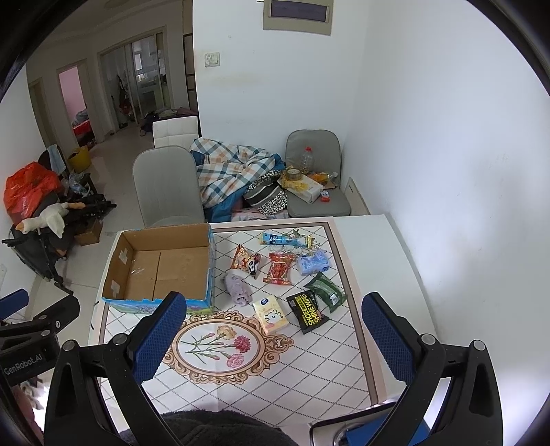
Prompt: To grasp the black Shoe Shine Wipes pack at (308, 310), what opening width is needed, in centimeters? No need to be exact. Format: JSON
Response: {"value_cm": 7}

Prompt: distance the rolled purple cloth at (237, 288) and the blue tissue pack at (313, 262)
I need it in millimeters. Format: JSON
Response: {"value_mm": 246}

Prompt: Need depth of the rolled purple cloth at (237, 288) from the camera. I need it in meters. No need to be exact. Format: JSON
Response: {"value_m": 0.62}

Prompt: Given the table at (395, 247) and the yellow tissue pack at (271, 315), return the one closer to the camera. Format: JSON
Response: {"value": "yellow tissue pack"}

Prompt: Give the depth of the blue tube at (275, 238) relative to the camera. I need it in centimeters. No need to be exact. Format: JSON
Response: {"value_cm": 72}

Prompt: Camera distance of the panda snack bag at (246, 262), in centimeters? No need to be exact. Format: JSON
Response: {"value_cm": 63}

